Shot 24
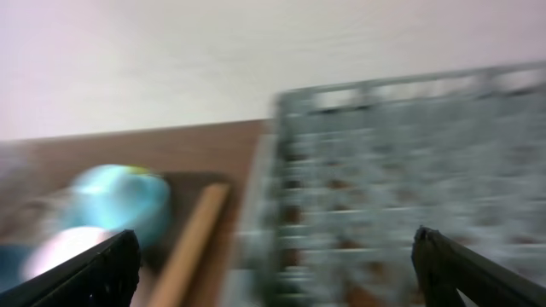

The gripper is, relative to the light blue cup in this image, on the right.
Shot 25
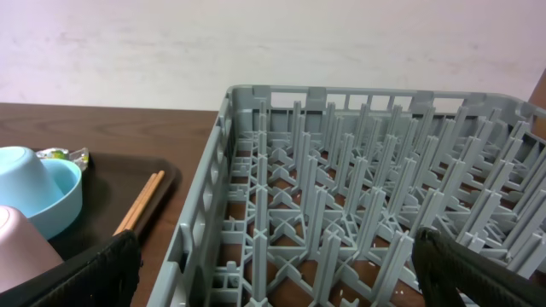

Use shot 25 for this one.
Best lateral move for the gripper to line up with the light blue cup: left.
